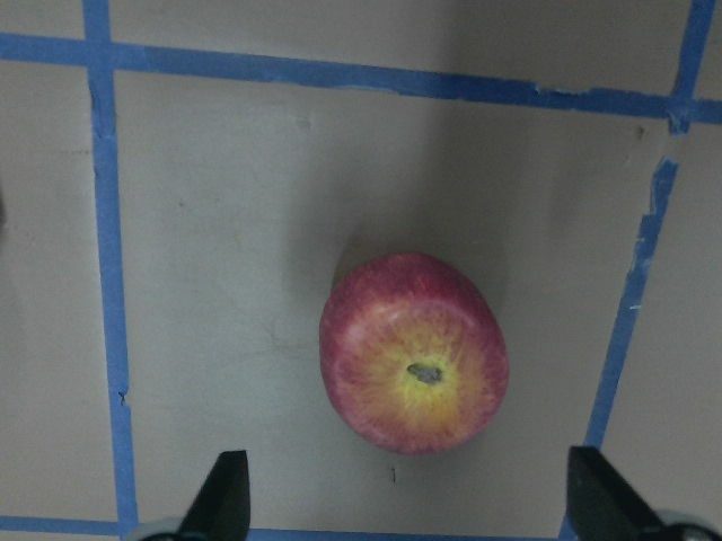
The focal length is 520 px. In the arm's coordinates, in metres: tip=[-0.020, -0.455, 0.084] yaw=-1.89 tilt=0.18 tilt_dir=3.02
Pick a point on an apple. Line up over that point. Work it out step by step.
Apple: pixel (414, 366)
Spot straight below the gripper: (396, 409)
Error right in the image ≈ 0.008 m
Error up in the image ≈ 0.015 m
Image right, in the arm's axes = (cos(yaw), sin(yaw)) = (cos(-1.89), sin(-1.89)) = (-0.314, -0.949)
Image up, in the arm's axes = (-sin(yaw), cos(yaw)) = (0.949, -0.314)
Move = error right × image right + error up × image up = 0.008 × (-0.314, -0.949) + 0.015 × (0.949, -0.314) = (0.012, -0.012) m
Target = tip + move = (-0.020, -0.455) + (0.012, -0.012) = (-0.008, -0.467) m
Length of the move = √(0.012² + (-0.012)²) = 0.017 m
Already lined up (within 0.02 m)? 0.017 < 0.02, so yes
